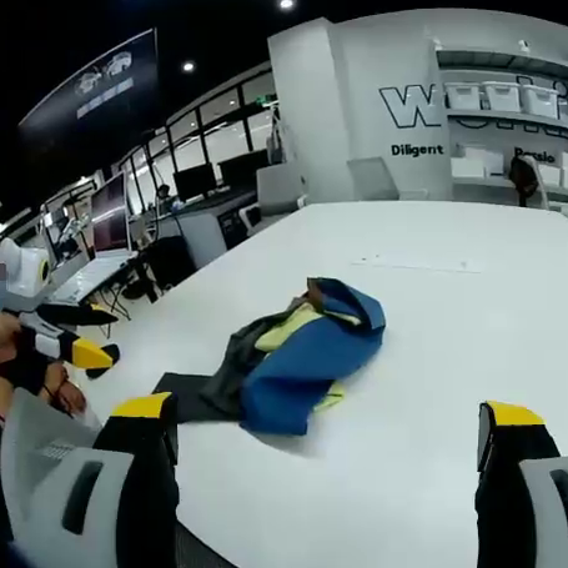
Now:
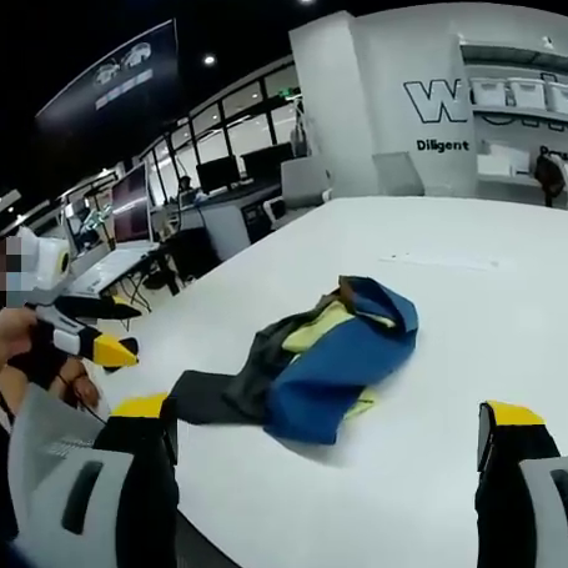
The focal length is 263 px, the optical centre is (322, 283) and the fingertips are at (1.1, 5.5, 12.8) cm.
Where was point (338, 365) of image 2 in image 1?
[308, 361]
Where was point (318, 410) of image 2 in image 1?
[289, 403]
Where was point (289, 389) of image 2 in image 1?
[261, 385]
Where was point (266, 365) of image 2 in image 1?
[240, 364]
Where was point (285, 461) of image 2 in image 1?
[259, 454]
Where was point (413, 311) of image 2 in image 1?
[379, 309]
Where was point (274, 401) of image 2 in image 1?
[247, 397]
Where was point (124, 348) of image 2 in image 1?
[103, 352]
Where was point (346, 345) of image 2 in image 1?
[315, 342]
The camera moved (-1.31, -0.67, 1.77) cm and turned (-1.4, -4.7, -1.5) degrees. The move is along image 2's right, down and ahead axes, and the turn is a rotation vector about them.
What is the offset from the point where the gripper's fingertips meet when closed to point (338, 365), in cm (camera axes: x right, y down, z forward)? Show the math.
Match in image 1: (308, 361)
Lens distortion: too large to triangulate
Depth ≈ 27.5 cm
Right of the camera ≈ 1.8 cm
Down from the camera ≈ 8.9 cm
From the fingertips = (right, down, depth) - fingertips = (1.8, 8.9, 27.5) - (1.1, 5.5, 12.8) = (0.7, 3.4, 14.7) cm
Would the fingertips close on that exact spot? no
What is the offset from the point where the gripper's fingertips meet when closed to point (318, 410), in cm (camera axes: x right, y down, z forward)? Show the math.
Match in image 1: (289, 403)
Lens distortion: small
With the camera's turn undone = (289, 403) rotated by (1.4, 4.7, 1.5) degrees = (308, 394)
Disparity in y = 394 - 410 = -16 px
Pixels from centre = 394 - 283 = 111 px
Depth = (focal length · move down - pixels from centre · move ahead) / disparity = (263 · (-0.67) - 111 · 1.77) / (-16) = (-176.21 - 196.47) / (-16) = -372.68 / (-16) = 23.3 cm
Right of the camera ≈ -0.3 cm
Down from the camera ≈ 12.3 cm
From the fingertips = (right, down, depth) - fingertips = (-0.3, 12.3, 23.3) - (1.1, 5.5, 12.8) = (-1.4, 6.8, 10.5) cm
Would the fingertips close on that exact spot? no
